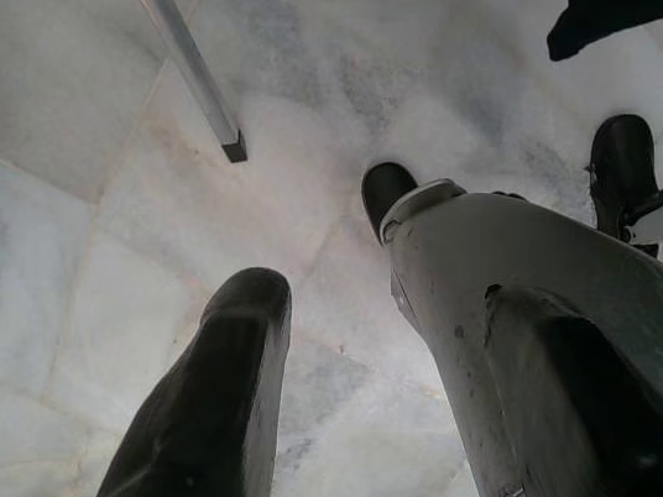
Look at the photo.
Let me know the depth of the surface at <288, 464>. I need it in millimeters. Approximately 698 millimeters.
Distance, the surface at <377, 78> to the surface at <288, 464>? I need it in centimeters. Around 52.7 centimeters.
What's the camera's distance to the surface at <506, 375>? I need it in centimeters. It's about 9.1 centimeters away.
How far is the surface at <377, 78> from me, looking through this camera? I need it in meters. About 0.591 meters from the camera.
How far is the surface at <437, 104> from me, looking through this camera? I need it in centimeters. About 59.5 centimeters.
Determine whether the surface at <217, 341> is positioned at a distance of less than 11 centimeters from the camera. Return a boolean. True
